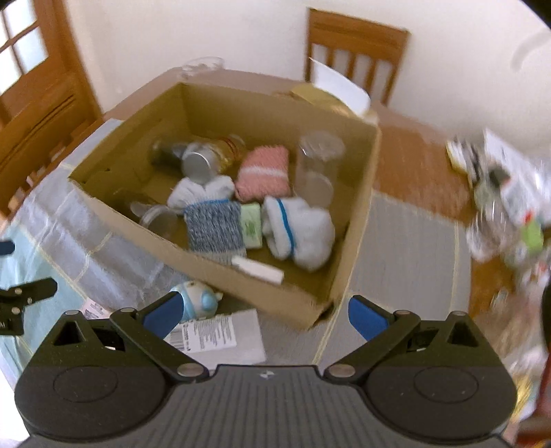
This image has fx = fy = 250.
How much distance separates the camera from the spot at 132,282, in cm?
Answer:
26.2 centimetres
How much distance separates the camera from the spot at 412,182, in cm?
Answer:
35.0 centimetres
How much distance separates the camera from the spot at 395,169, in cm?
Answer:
36.3 centimetres
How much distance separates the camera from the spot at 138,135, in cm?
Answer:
27.5 centimetres
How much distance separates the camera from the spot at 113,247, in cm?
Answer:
28.5 centimetres
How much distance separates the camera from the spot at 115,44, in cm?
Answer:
110.8 centimetres
